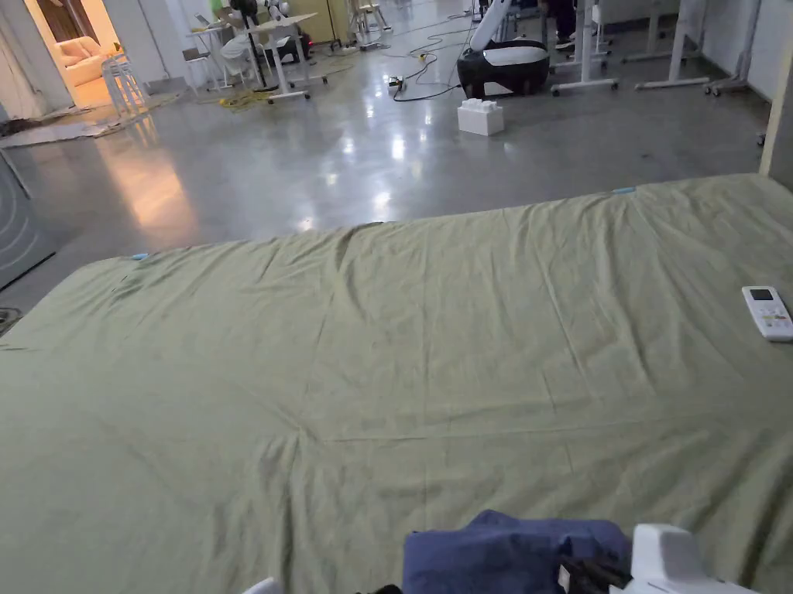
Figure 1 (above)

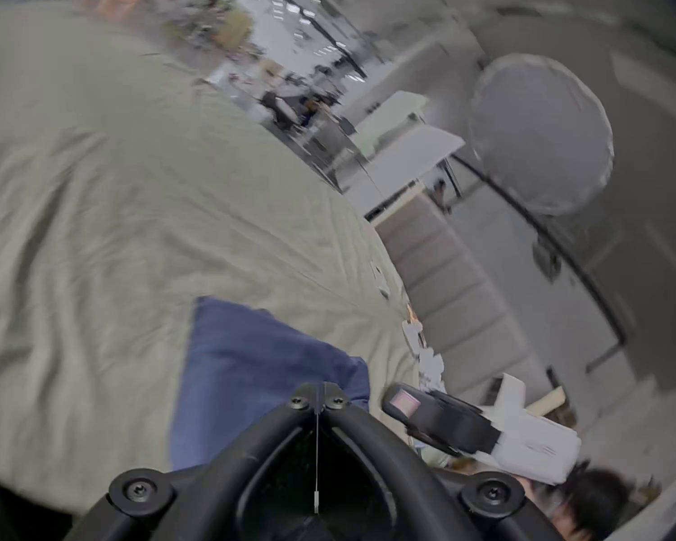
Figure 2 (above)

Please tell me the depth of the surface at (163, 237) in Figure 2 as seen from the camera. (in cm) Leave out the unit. 24.1
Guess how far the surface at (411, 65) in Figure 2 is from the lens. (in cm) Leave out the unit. 467.2
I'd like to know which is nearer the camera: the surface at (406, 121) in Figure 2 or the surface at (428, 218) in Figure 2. surface at (428, 218) in Figure 2
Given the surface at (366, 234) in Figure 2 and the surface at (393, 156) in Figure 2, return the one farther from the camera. surface at (393, 156) in Figure 2
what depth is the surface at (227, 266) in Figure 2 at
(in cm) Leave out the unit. 31.1
